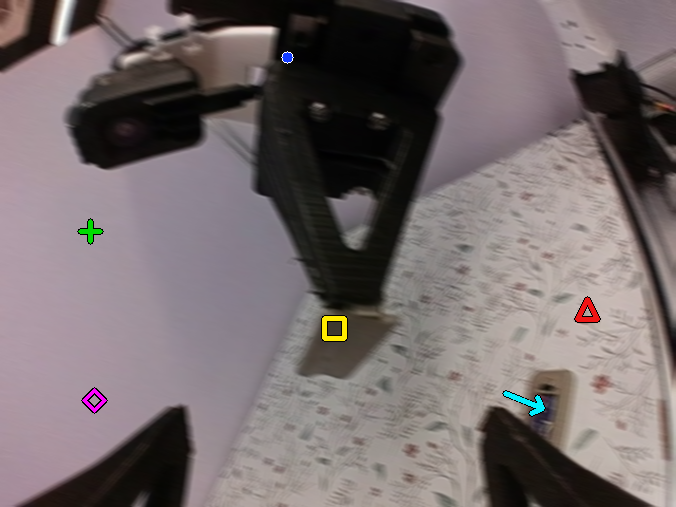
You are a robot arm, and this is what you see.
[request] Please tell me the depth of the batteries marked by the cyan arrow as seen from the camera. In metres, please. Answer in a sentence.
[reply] The image puts the batteries marked by the cyan arrow at a depth of 0.278m.
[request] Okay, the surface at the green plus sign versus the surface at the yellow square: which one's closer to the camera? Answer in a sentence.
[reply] Of the surface at the green plus sign and the surface at the yellow square, the camera is closer to the surface at the yellow square.
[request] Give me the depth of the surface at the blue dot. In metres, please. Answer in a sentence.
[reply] As far as I can tell, the surface at the blue dot is 0.117m from the camera.
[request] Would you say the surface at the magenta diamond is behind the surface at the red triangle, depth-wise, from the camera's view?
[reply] Yes.
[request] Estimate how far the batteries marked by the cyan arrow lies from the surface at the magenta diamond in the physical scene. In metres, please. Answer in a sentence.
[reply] The Euclidean distance from the surface at the magenta diamond to the batteries marked by the cyan arrow measures 0.681m.
